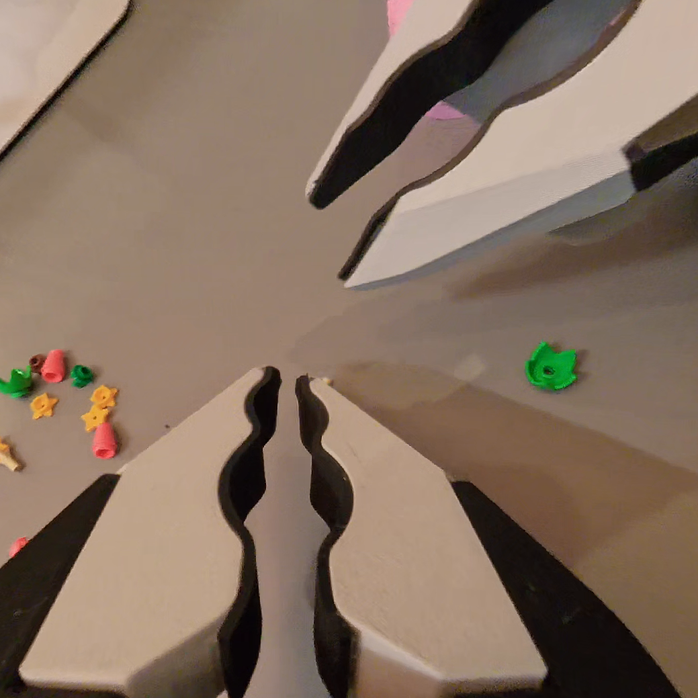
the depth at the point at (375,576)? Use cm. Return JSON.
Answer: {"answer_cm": 7.4}
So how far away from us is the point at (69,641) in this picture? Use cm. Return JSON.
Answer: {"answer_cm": 6.0}
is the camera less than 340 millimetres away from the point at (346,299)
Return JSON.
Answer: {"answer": true}
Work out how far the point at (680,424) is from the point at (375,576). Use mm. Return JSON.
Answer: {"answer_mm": 124}
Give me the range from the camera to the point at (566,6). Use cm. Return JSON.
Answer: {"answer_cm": 14.0}
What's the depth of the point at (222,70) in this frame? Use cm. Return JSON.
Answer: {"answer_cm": 26.7}
